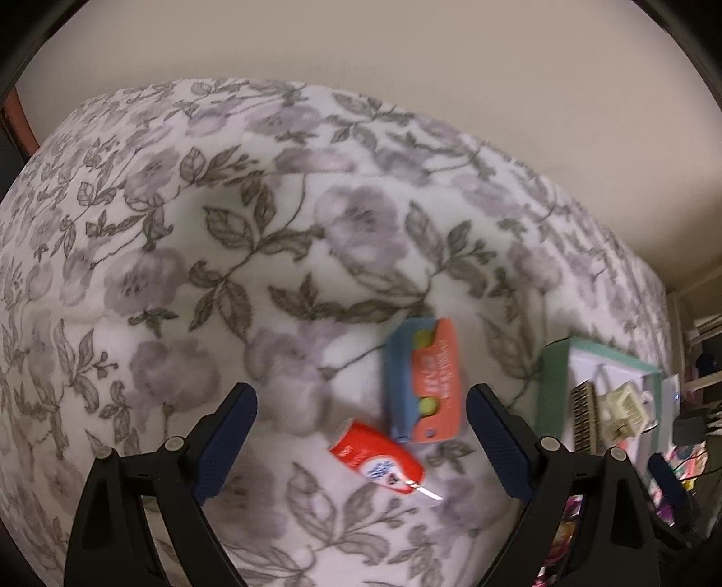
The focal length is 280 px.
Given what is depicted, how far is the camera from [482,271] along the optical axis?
19.1cm

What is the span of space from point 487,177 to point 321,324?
0.702ft

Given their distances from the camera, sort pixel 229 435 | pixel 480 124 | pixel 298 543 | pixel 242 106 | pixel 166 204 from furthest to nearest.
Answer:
1. pixel 480 124
2. pixel 242 106
3. pixel 166 204
4. pixel 298 543
5. pixel 229 435

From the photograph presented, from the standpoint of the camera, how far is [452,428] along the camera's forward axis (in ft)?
0.439

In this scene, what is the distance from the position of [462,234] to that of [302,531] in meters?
0.230

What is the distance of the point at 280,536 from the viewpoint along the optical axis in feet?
0.381

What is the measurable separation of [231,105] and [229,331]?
25.3cm

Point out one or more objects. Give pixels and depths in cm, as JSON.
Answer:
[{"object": "red-and-white tube", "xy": [379, 463], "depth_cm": 12.2}, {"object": "floral blanket", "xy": [279, 235], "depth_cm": 17.5}, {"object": "orange-and-blue eraser-like block", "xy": [424, 384], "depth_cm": 14.0}]

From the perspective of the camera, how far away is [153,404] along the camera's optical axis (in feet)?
0.418

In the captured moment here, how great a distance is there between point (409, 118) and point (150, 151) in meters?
0.273

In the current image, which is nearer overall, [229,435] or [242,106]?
[229,435]

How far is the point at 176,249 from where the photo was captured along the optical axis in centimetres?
16.0

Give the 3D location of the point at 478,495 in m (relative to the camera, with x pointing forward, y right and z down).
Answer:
(0.140, 0.077, 0.121)

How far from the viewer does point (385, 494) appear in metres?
0.135

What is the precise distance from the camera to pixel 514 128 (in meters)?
0.234

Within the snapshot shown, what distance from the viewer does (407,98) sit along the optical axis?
24.5 centimetres

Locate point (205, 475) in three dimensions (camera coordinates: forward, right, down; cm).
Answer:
(6.2, -4.5, 4.8)
